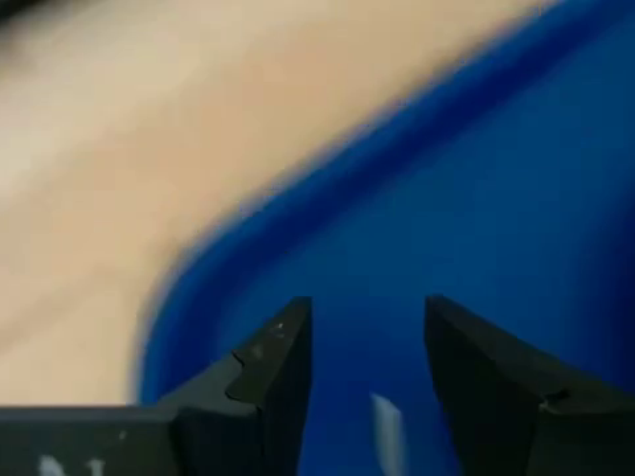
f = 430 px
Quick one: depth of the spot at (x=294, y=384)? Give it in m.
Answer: Looks like 0.077 metres.
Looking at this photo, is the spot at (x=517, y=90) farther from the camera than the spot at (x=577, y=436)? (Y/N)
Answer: Y
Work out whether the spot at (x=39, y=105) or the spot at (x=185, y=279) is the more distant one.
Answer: It's the spot at (x=39, y=105).
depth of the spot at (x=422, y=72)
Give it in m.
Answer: 0.192 metres.
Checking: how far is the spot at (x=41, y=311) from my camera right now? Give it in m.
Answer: Roughly 0.170 metres.
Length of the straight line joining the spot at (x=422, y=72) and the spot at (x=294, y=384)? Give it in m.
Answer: Somewhere around 0.162 metres.
